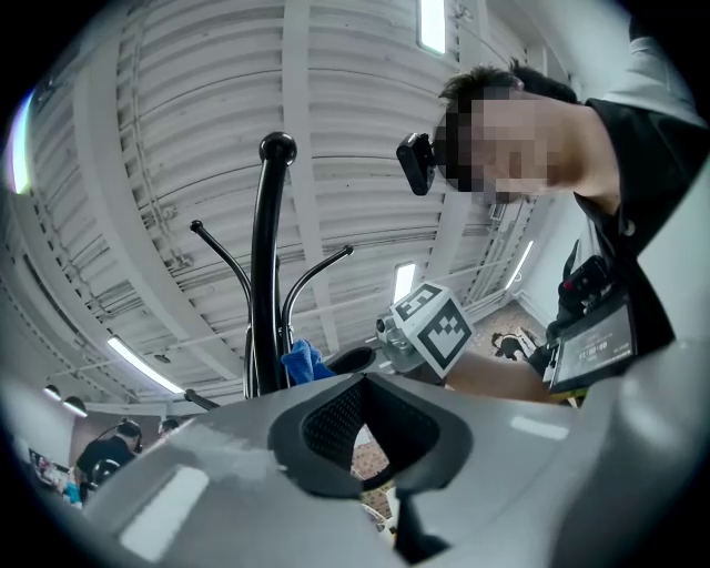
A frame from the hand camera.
- range to point <312, 151>: 44 in.
- Euclidean point <223, 277>–point <496, 287>: 223 in.
- camera-to-point <271, 230> distance: 3 in.
- estimated depth of point <226, 273>: 56 in.
- point <288, 184> to point <279, 146> depth separation: 45 in.
- point <496, 287> depth value: 153 in.
- spatial distance point <279, 146> to point <288, 184>: 59 in.
- measured distance point <226, 273> to point <271, 230>: 74 in.
